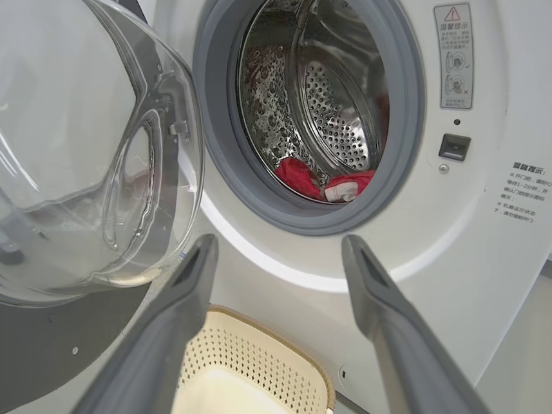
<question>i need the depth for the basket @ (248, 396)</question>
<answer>51.2 centimeters.</answer>
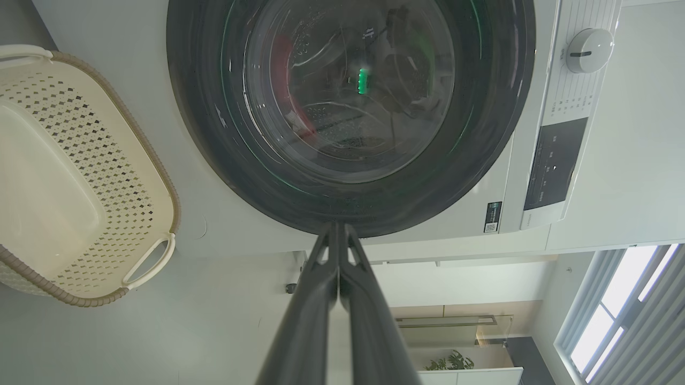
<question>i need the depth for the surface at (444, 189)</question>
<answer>35.9 centimeters.</answer>
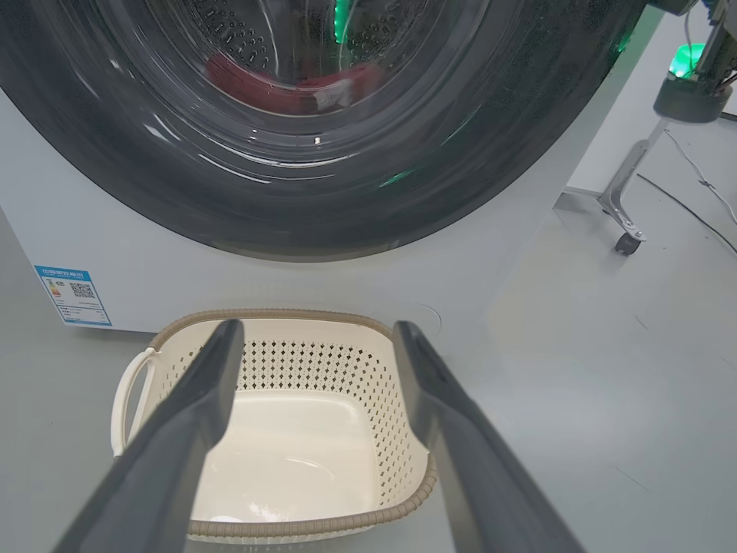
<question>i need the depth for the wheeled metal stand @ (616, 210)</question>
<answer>100.9 centimeters.</answer>
